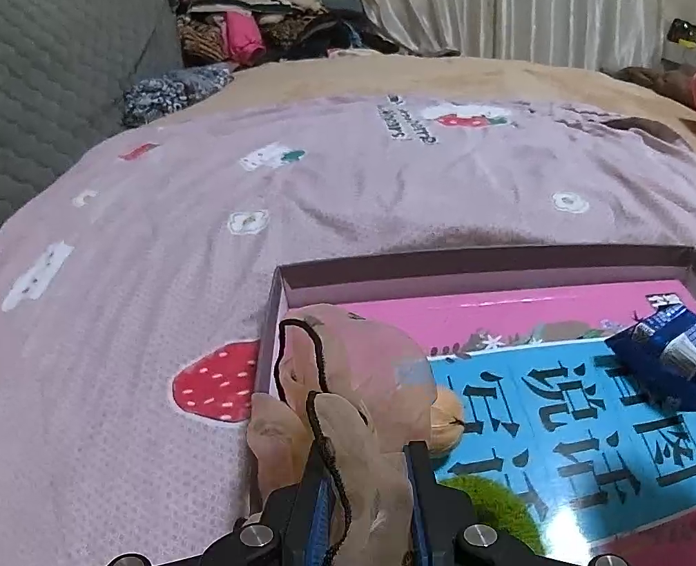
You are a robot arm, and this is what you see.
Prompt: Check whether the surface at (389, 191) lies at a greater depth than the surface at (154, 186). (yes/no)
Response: no

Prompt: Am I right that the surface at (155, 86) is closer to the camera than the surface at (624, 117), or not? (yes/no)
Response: no

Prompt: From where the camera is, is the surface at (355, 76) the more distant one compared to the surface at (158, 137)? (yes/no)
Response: yes

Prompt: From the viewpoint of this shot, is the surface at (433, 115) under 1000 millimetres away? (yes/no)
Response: yes

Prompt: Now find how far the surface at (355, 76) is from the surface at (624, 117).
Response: 644 millimetres

